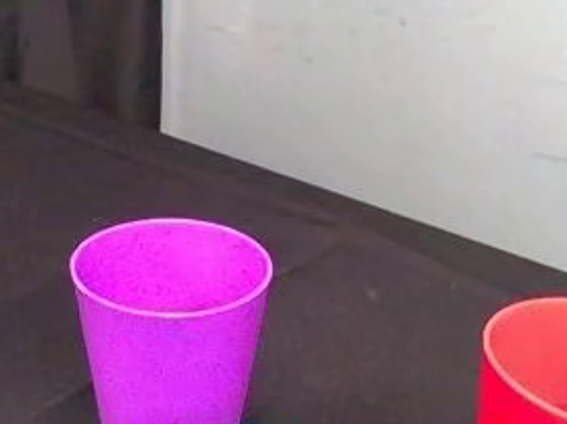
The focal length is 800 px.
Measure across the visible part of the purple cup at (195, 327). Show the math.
Real span ≈ 5.6 cm
Edges: (86, 350), (263, 314)
Span in pixels = √((263 - 86)² + (350 - 314)²) = 181 px
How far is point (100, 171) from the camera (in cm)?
53.7
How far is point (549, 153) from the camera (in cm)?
69.4
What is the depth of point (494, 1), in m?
0.682
